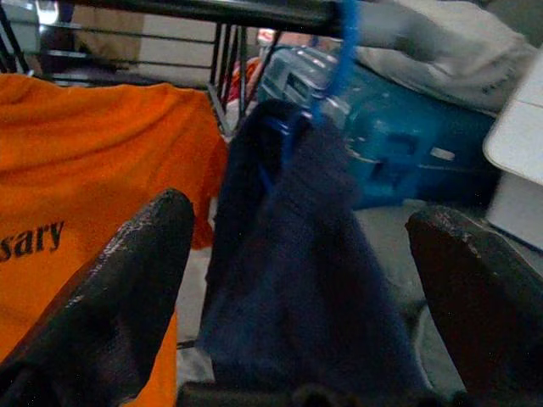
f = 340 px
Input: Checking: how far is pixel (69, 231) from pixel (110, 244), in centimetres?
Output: about 24.6 cm
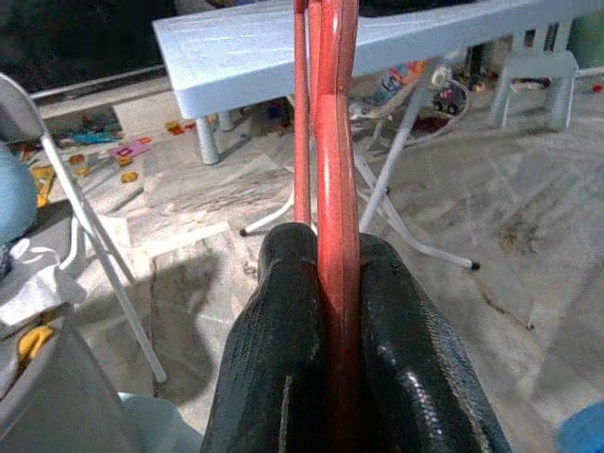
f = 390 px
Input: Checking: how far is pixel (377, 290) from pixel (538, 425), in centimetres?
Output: about 94.0 cm
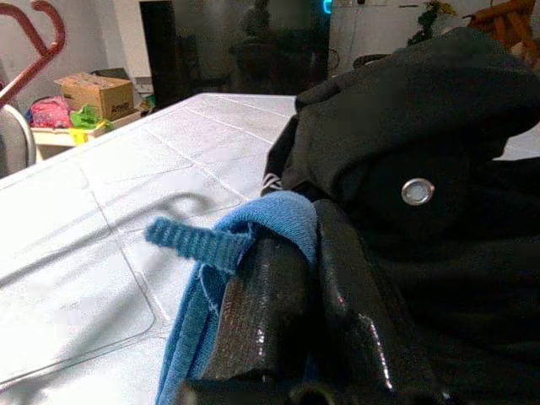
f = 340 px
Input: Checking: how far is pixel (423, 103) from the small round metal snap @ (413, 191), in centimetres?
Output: about 4.1 cm
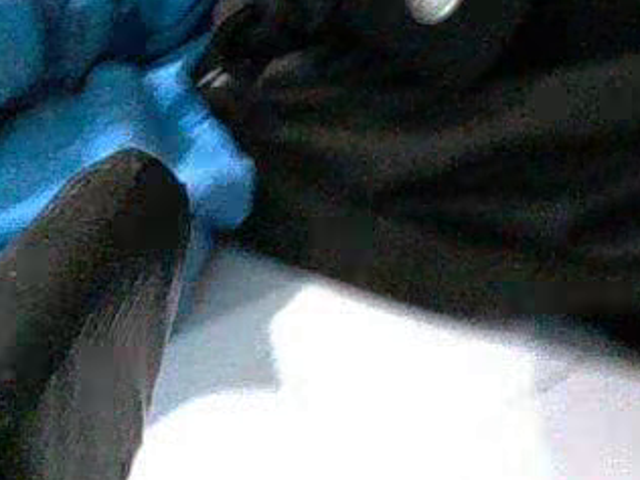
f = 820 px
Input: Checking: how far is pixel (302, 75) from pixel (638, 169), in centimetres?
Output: about 8.8 cm
